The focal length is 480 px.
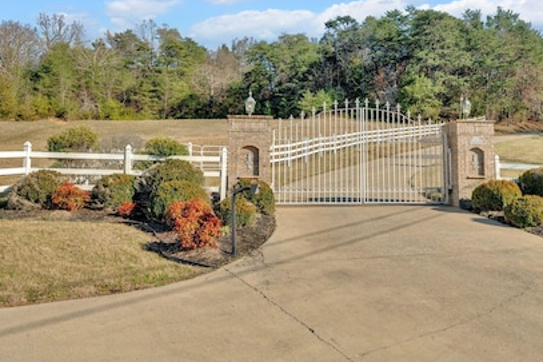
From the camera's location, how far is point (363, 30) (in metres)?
43.7

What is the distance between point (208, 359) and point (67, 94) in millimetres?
50399

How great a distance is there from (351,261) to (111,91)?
51277mm

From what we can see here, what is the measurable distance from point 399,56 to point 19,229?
130ft

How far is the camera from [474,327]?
13.5 ft

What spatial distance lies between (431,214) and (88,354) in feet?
24.9

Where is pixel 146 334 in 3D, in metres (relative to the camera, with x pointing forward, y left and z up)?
(4.27, 1.05, -1.30)

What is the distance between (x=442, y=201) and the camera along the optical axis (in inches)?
448

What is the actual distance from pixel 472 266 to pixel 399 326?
7.64 ft

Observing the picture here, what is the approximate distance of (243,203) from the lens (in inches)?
336

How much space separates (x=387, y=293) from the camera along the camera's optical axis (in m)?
5.12

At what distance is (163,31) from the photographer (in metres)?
58.3

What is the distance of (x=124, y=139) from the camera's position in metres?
18.8

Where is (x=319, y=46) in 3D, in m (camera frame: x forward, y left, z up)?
(45.03, -4.67, 12.99)

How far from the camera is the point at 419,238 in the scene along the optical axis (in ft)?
25.0

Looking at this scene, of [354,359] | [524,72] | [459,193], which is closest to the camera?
[354,359]

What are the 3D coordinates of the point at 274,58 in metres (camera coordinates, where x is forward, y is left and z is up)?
(45.64, -0.34, 11.86)

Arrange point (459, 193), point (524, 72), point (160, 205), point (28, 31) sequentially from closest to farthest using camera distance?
1. point (160, 205)
2. point (459, 193)
3. point (524, 72)
4. point (28, 31)

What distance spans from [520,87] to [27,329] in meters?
44.8

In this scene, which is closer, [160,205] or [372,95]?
[160,205]

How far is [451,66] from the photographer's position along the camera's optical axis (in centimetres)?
3962

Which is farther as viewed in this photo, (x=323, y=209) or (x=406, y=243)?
(x=323, y=209)

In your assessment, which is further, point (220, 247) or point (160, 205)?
point (160, 205)
